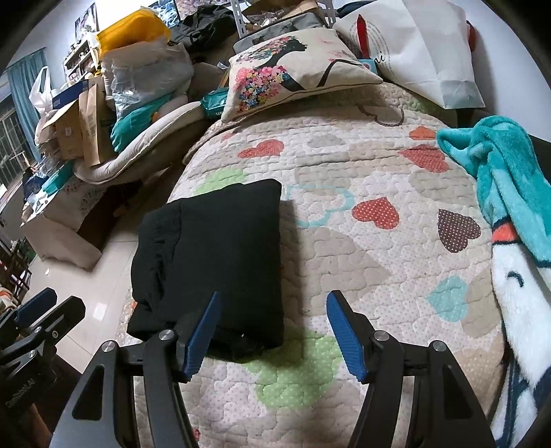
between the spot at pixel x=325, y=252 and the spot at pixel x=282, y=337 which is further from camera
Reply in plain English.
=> The spot at pixel x=325, y=252, it's more distant.
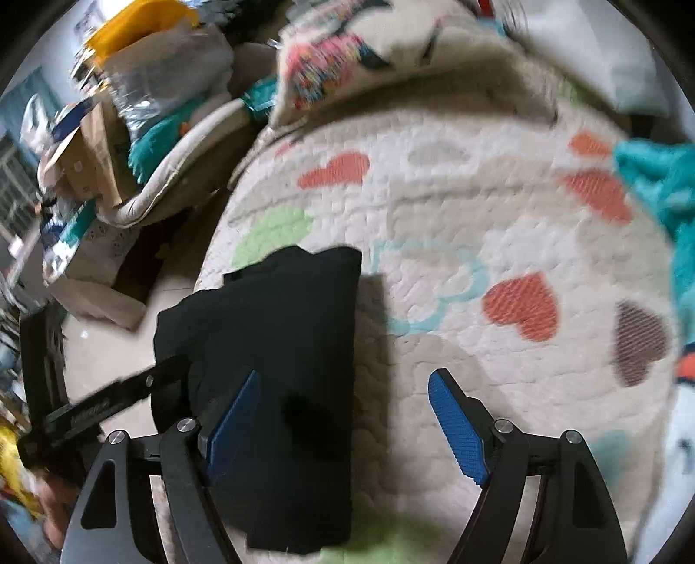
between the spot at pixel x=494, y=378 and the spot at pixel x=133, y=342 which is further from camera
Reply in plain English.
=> The spot at pixel x=133, y=342, it's more distant.
